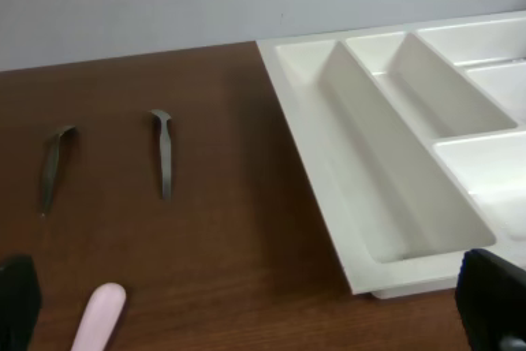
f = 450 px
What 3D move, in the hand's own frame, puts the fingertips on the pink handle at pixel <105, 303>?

left: 9.0 cm, then down: 15.2 cm, then forward: 12.5 cm

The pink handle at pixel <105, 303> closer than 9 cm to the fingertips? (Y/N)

N

